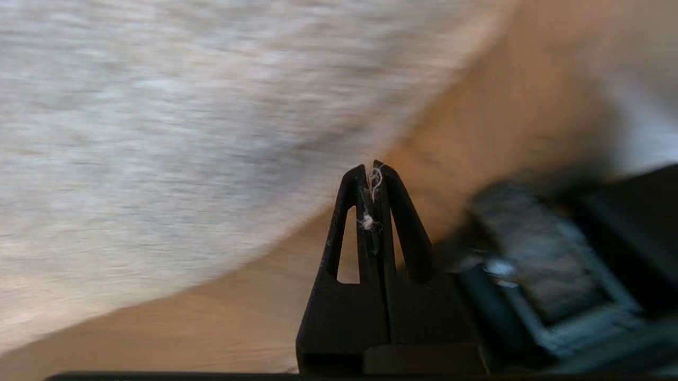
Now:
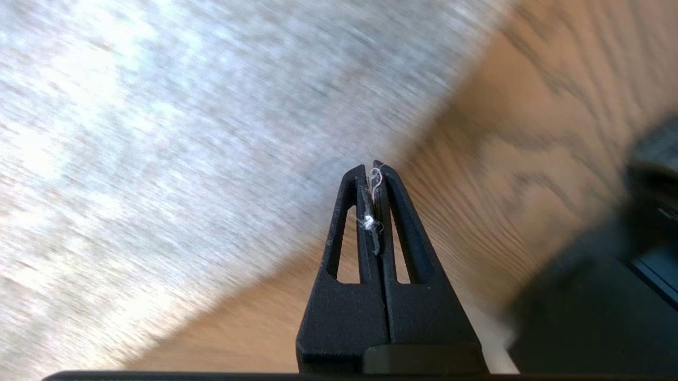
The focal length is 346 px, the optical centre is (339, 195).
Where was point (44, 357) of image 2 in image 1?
out of view
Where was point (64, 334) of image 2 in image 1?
out of view
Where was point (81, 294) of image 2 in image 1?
out of view
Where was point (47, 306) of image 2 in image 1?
out of view
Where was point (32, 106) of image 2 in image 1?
out of view
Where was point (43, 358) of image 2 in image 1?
out of view
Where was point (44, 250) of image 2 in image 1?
out of view
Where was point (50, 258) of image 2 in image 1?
out of view
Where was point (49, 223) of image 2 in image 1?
out of view
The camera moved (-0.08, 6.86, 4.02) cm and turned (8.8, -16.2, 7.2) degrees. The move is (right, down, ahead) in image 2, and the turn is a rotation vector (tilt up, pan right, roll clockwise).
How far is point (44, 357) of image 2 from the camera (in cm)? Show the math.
In image 1: out of view, so can't triangulate
Depth ≈ 21.9 cm
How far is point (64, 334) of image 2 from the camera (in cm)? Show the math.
In image 1: out of view, so can't triangulate
Depth ≈ 21.2 cm
